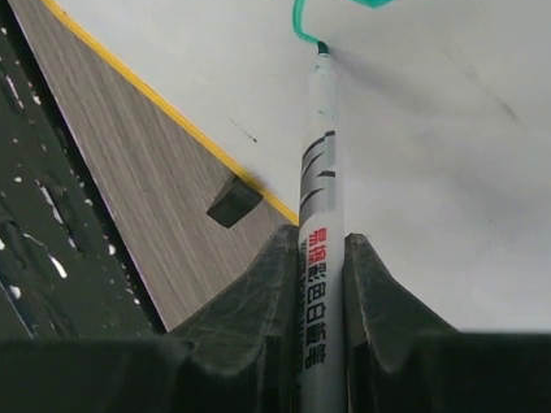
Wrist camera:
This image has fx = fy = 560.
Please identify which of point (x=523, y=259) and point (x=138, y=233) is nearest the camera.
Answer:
point (x=523, y=259)
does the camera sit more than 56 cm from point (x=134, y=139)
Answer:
nope
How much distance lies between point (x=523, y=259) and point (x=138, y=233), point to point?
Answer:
18.7 cm
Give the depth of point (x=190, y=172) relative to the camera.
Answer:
28.0 cm
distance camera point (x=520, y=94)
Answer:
14.0 cm
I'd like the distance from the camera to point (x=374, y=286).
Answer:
10.2 cm
